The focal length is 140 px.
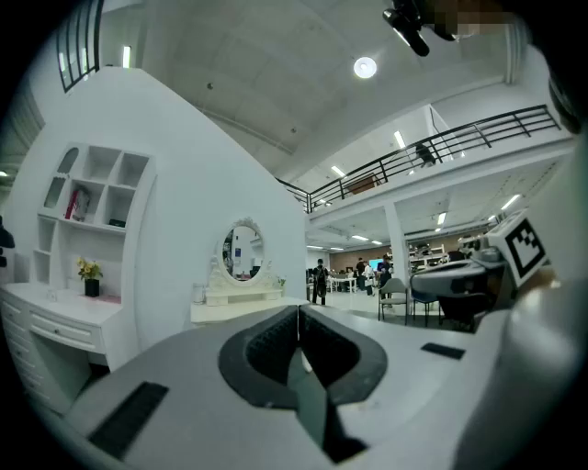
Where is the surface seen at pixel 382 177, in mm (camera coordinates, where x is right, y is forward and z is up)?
(2096, 2881, 1416)

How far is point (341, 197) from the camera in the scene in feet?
12.573

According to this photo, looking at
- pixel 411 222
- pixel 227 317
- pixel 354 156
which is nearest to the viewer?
pixel 227 317

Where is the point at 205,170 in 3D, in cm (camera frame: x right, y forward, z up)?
(-96.6, 123.0, 69.9)

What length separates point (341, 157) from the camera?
4.935 metres

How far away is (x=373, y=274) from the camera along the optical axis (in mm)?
4843

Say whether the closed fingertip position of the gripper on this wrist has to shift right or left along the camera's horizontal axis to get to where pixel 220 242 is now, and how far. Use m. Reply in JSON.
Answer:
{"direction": "left", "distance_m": 0.724}

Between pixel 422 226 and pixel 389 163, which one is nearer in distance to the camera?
pixel 389 163

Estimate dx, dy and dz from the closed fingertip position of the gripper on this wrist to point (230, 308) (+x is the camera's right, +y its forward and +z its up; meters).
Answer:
(-0.526, 0.838, -0.523)

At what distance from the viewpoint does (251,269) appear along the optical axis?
139.8 cm

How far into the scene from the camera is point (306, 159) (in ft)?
16.388

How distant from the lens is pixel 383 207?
275.6cm

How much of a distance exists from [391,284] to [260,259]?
2.349 meters

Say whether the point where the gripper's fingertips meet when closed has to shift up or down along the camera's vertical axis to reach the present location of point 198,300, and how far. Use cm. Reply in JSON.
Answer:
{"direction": "down", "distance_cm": 48.2}

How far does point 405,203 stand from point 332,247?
3611 millimetres

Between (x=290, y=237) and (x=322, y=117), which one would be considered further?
(x=322, y=117)

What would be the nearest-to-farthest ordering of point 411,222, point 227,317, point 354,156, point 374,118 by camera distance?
point 227,317, point 374,118, point 411,222, point 354,156

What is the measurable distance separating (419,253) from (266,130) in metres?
6.072

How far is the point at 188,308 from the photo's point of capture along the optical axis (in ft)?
3.032

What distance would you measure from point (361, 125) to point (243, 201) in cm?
414.7

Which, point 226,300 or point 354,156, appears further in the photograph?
point 354,156

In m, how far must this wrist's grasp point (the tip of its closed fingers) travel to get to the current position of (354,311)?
3.666

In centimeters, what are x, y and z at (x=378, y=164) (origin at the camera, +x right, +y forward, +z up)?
(217.0, 306.5, 186.9)

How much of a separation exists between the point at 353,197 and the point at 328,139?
246.9 cm

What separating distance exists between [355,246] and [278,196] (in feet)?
16.719

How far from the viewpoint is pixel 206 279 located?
108.2cm

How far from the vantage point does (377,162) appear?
3.070 meters
